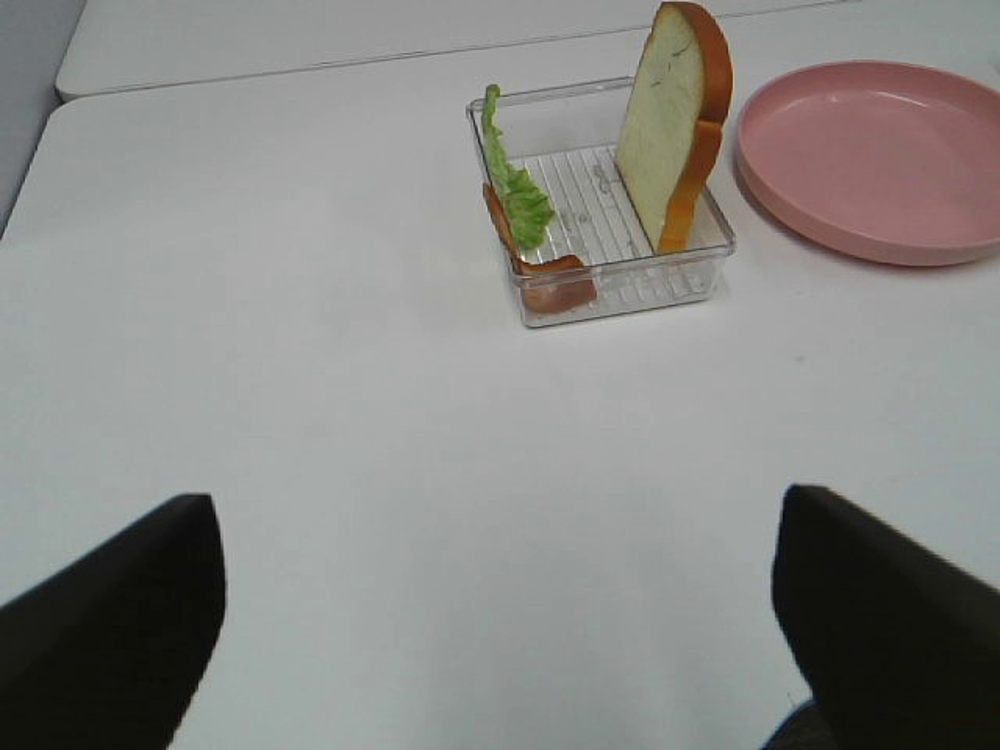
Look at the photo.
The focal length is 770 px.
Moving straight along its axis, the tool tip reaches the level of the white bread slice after 37.5 centimeters.
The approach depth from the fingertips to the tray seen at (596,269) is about 32.8 centimeters.
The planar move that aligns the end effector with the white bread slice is 11.4 centimeters right and 4.9 centimeters up.
